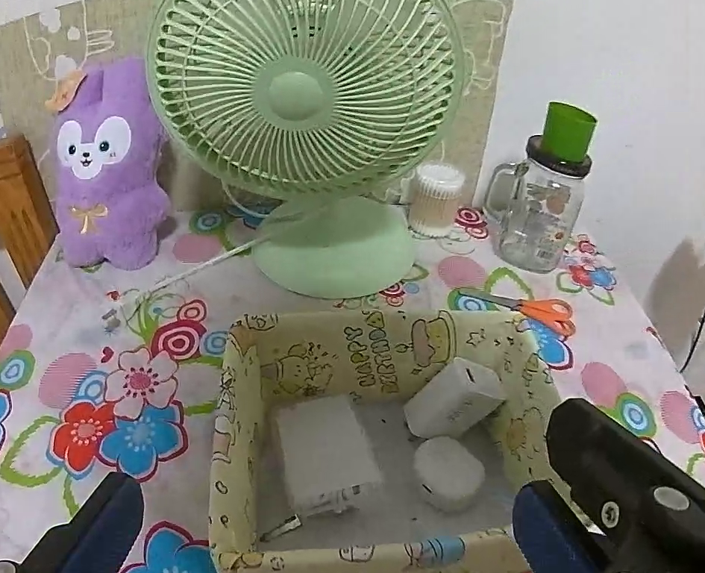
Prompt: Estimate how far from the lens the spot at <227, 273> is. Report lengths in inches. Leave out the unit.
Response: 18.1

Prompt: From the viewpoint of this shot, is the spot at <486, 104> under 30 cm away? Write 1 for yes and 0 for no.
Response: 0

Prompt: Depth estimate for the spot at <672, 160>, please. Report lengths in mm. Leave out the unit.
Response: 582

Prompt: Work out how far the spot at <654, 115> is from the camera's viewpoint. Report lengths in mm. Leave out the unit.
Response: 531

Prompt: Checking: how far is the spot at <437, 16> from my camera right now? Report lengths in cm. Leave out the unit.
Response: 25.0

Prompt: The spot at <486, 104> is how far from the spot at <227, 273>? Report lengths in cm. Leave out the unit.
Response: 36.2

